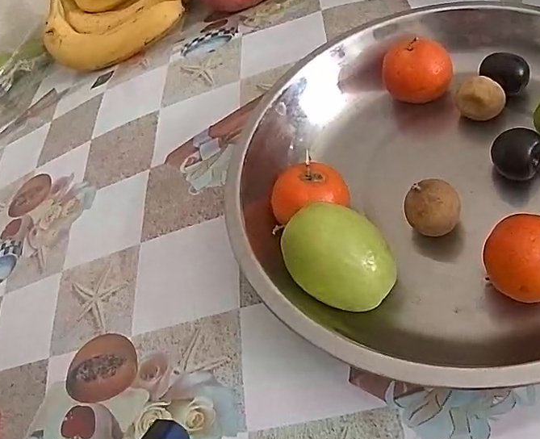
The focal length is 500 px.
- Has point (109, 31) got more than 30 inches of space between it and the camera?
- no
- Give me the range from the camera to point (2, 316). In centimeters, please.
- It's about 31.4 centimeters away.
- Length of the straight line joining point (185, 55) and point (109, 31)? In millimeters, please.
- Estimated: 104 millimeters.
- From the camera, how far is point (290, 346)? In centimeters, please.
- Point (290, 346) sits about 21.4 centimeters away.
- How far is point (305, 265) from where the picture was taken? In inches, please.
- Close to 7.7 inches.
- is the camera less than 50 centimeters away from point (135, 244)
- yes
